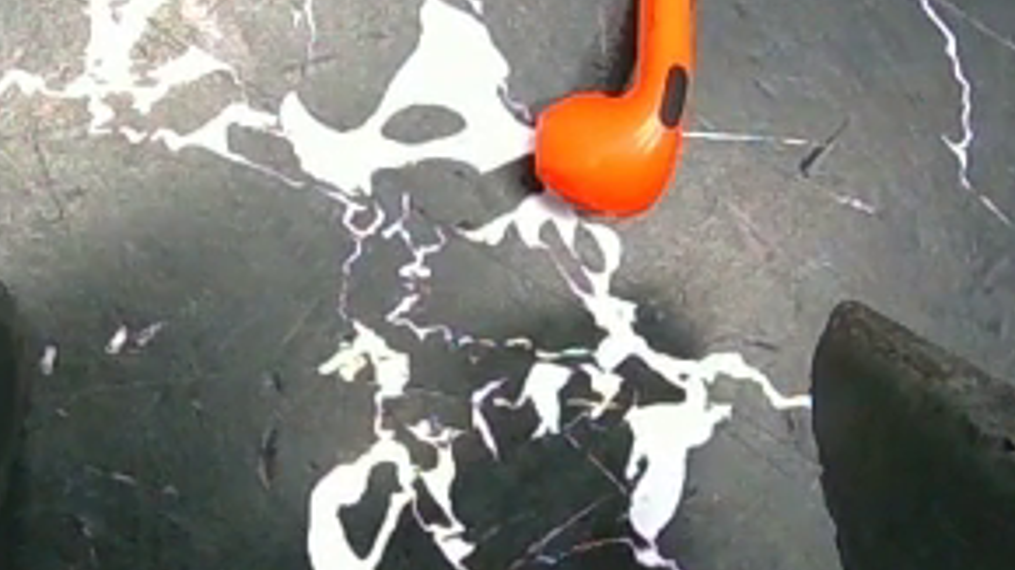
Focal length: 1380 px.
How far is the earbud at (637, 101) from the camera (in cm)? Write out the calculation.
Real size ≈ 2.7 cm
Edges: (568, 202), (696, 18)
Apparent size = √((696 - 568)² + (202 - 18)²) = 224 px
Distance = focal length × real size / apparent size = 1380 × 2.7 / 224 = 16.6 cm
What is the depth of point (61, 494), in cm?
15.3
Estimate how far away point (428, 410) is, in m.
0.162
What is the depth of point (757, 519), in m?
0.170
